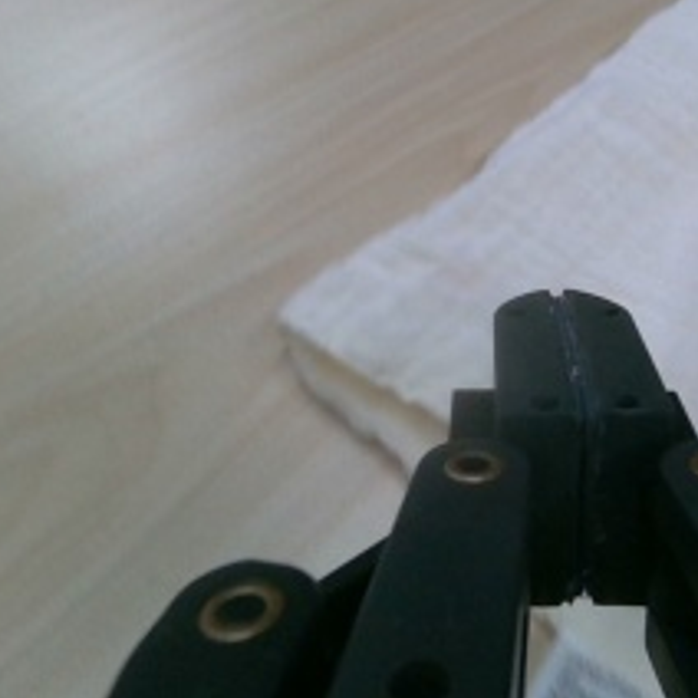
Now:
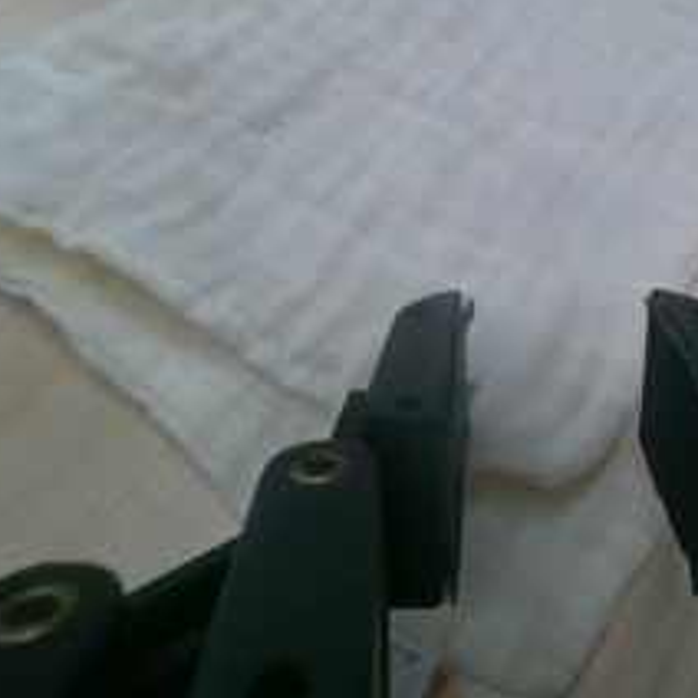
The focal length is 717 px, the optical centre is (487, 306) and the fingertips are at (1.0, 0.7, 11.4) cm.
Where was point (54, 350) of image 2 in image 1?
[398, 477]
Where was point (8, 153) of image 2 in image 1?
[364, 330]
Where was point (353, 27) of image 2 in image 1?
[581, 241]
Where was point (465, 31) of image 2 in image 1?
[658, 245]
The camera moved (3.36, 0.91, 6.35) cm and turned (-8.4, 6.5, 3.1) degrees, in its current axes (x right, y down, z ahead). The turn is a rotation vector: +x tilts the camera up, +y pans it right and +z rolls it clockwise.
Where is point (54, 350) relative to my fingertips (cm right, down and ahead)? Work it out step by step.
In image 1: (398, 477)
Lens distortion: small
With the camera's turn undone = (398, 477) rotated by (8.4, -6.5, -3.1) degrees = (324, 378)
Shift in x = 324 - 54 = 270 px
Pixels from centre = 324 - 487 = -163 px
Depth = (focal length · move right - pixels from centre · move ahead) / shift = (717 · 3.36 - (-163) · 6.35) / 270 = (2409.12 - (-1035.05)) / 270 = 3444.17 / 270 = 12.8 cm
Right of the camera = (x - centre x) · depth / focal length = (54 - 487) · 12.8 / 717 = -7.7 cm
Down from the camera = (y - centre y) · depth / focal length = (350 - 306) · 12.8 / 717 = 0.8 cm
Offset = (right, down, depth) - fingertips = (-7.7, 0.8, 12.8) - (1.0, 0.7, 11.4) = (-8.7, 0.1, 1.4) cm
Between the fingers? no
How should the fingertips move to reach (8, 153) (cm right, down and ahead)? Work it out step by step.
In image 1: (364, 330)
Lens distortion: small
With the camera's turn undone = (364, 330) rotated by (8.4, -6.5, -3.1) degrees = (276, 233)
Shift in x = 276 - 8 = 268 px
Pixels from centre = 276 - 487 = -211 px
Depth = (focal length · move right - pixels from centre · move ahead) / shift = (717 · 3.36 - (-211) · 6.35) / 268 = (2409.12 - (-1339.85)) / 268 = 3748.97 / 268 = 14.0 cm
Right of the camera = (x - centre x) · depth / focal length = (8 - 487) · 14.0 / 717 = -9.4 cm
Down from the camera = (y - centre y) · depth / focal length = (153 - 306) · 14.0 / 717 = -3.0 cm
Offset = (right, down, depth) - fingertips = (-9.4, -3.0, 14.0) - (1.0, 0.7, 11.4) = (-10.4, -3.7, 2.6) cm
Between the fingers? no
